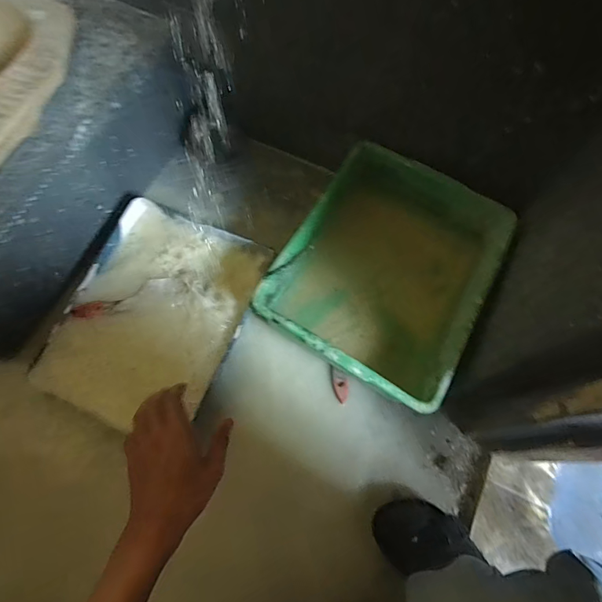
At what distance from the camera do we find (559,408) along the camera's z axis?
43.1 cm

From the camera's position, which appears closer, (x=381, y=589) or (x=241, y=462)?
(x=381, y=589)

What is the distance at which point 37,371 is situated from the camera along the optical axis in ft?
2.059

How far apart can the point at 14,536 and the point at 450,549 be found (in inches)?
25.46

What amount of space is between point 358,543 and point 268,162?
713 millimetres

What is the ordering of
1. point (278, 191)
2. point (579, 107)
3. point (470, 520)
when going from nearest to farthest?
point (579, 107) → point (470, 520) → point (278, 191)

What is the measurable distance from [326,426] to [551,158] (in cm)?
54.9

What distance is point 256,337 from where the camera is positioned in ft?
2.198

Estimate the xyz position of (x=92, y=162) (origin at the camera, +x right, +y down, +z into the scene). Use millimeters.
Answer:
(-344, -228, 662)

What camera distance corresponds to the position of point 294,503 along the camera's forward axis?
2.096 ft

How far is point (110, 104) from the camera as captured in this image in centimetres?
65.0

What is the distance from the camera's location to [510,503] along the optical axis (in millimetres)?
609

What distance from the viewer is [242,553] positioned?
619 mm

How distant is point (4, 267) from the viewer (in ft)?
1.968

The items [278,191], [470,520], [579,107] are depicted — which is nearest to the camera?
[579,107]

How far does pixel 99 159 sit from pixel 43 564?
0.654 metres

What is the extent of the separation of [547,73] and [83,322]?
2.500 ft

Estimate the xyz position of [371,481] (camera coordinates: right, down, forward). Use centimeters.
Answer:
(11.3, 28.6, 63.7)

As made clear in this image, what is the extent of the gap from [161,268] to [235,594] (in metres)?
0.528

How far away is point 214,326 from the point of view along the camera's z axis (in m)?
0.668

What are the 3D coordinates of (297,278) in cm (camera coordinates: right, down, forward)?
(-0.7, -4.1, 72.5)
